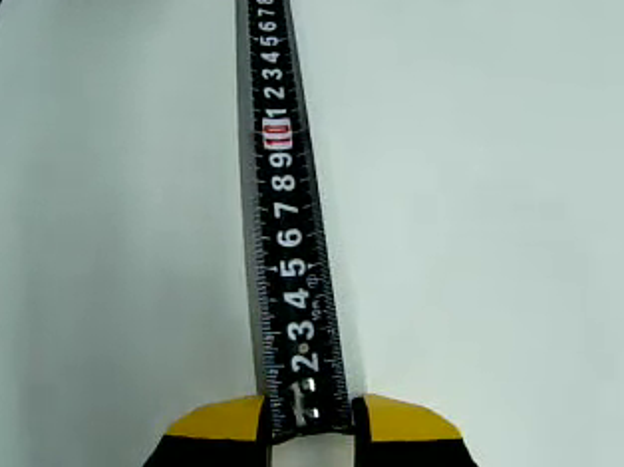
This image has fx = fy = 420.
| the spot at (462, 36) depth from viewpoint | 17.6 cm |
| viewer distance to the spot at (76, 380) | 13.2 cm |
| the spot at (531, 462) depth estimate | 12.1 cm |
| the spot at (76, 380) / the spot at (551, 203) distance | 19.6 cm |
| the spot at (297, 418) z-depth | 11.2 cm |
| depth to the spot at (219, 418) | 9.2 cm |
